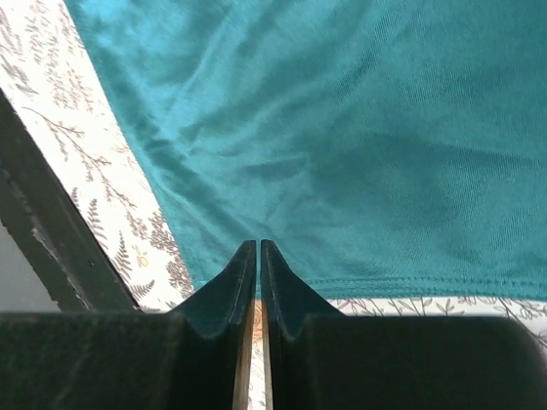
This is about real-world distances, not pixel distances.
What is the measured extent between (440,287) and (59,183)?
0.27 metres

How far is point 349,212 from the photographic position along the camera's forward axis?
17.8cm

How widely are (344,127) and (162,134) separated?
103 millimetres

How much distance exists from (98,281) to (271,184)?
209mm

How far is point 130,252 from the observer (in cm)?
27.7

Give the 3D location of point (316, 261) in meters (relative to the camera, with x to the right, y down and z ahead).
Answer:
(0.022, 0.029, 0.198)

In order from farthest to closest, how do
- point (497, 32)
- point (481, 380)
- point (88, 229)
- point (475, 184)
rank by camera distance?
point (88, 229) > point (475, 184) > point (497, 32) > point (481, 380)

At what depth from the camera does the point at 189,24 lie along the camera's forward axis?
0.571 feet

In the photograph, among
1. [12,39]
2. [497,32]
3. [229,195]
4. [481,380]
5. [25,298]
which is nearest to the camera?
[481,380]

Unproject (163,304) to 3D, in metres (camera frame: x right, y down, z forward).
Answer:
(-0.082, 0.074, 0.286)

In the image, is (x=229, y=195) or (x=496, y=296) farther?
(x=229, y=195)

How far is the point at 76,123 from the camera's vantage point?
244mm

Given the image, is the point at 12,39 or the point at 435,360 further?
the point at 12,39

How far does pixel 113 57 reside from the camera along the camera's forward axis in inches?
7.99

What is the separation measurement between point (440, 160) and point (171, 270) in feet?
0.62

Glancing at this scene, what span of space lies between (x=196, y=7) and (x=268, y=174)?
83mm

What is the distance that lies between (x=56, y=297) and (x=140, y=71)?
275 mm

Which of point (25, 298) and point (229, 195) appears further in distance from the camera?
point (25, 298)

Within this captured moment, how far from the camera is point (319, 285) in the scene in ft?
0.67

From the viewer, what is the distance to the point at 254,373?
9.8 cm

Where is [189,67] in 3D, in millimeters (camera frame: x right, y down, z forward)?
(-41, -67, 184)

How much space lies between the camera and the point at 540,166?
0.14 meters

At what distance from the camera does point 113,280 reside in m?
0.30
